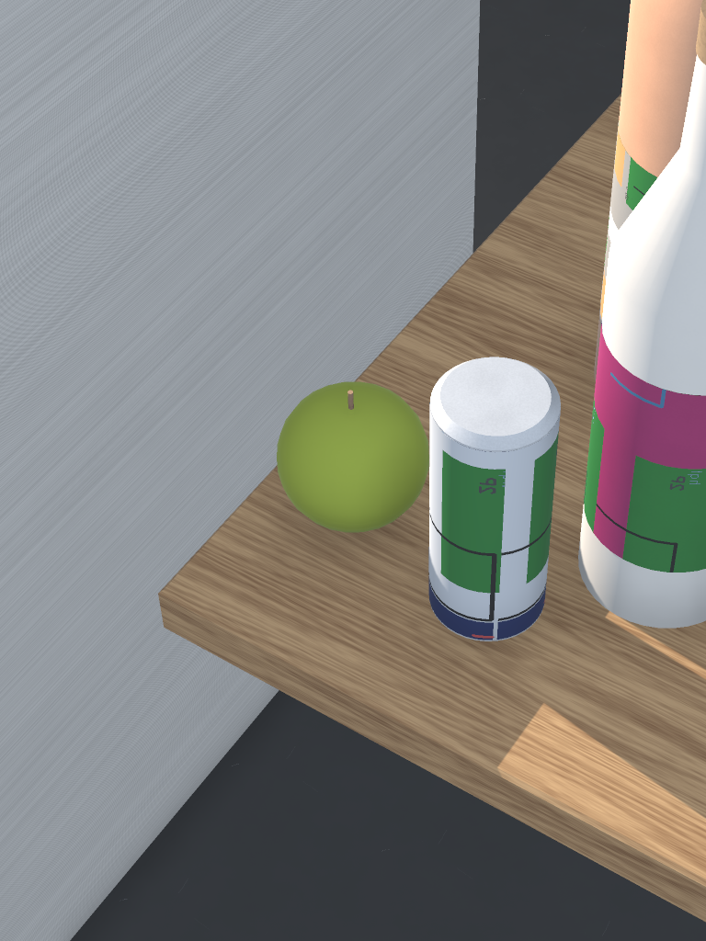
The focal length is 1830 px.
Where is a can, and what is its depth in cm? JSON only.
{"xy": [491, 495], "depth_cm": 74.8}
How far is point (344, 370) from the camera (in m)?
1.608
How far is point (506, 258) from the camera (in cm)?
100.0
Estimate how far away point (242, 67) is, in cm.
126.7
